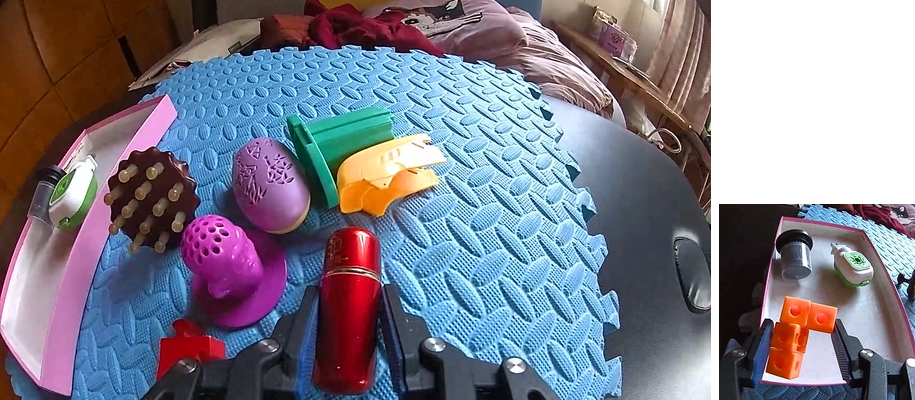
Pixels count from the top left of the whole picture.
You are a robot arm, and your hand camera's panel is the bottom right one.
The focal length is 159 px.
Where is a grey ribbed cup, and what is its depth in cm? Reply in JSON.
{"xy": [796, 258], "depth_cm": 21.1}
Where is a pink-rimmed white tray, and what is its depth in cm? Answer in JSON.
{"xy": [867, 322], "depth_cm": 20.5}
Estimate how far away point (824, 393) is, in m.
0.140
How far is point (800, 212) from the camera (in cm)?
41.3
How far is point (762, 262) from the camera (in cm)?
27.0
